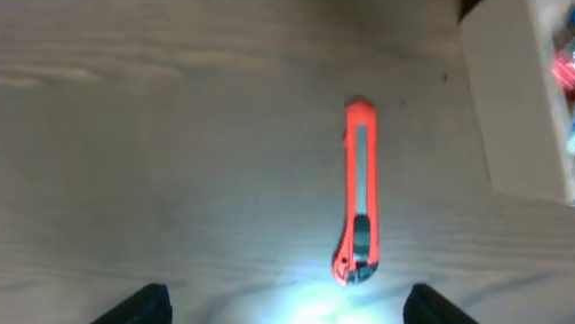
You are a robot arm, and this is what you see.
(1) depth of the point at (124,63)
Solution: 12.9 in
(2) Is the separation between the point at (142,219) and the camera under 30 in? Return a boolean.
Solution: True
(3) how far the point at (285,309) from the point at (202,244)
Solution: 3.6 in
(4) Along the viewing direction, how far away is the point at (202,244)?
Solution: 12.7 in
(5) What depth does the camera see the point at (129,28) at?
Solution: 12.9 in
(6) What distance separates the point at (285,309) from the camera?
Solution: 12.5 in
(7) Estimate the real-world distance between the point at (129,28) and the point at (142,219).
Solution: 6.7 in
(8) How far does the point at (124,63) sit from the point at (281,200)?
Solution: 7.3 in
